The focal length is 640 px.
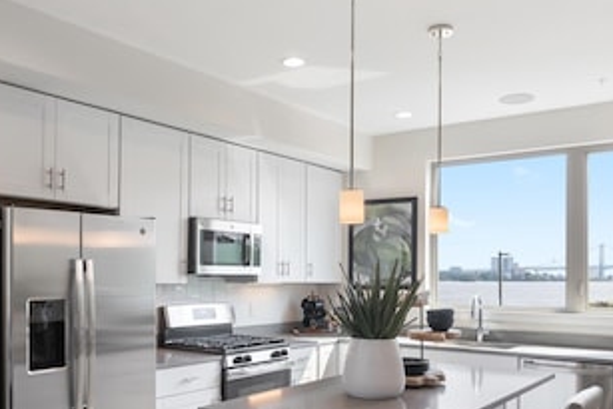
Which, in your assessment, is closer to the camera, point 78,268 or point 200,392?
point 78,268

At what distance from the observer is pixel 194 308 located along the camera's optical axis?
4.67 m

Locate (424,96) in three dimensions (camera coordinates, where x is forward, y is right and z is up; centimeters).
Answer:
(472, 82, 74)

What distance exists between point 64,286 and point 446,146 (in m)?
3.61

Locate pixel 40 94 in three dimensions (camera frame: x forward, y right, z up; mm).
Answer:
(3404, -1411, 573)

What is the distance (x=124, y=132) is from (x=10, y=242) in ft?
3.89

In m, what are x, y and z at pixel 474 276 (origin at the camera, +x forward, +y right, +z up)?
(5.56, 1.43, -0.63)

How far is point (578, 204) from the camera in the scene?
16.8 ft

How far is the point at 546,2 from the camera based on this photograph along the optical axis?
10.5 ft

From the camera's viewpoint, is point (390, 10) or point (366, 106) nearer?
point (390, 10)

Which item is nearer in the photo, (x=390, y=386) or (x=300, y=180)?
(x=390, y=386)

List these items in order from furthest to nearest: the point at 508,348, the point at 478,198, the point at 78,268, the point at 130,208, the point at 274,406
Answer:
the point at 478,198
the point at 508,348
the point at 130,208
the point at 78,268
the point at 274,406

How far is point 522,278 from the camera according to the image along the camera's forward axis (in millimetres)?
5289

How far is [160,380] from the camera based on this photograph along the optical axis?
3618 mm

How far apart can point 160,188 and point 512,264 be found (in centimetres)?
297

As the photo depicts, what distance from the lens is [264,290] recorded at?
18.0 feet

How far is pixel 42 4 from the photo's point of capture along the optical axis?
312 centimetres

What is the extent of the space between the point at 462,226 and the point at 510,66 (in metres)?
1.89

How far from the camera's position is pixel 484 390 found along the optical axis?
8.93ft

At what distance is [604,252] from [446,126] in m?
1.63

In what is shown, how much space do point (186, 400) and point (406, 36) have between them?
2.43 meters

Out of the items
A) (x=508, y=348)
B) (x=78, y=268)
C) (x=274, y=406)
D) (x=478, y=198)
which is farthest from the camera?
(x=478, y=198)

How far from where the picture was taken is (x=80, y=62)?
3345 millimetres
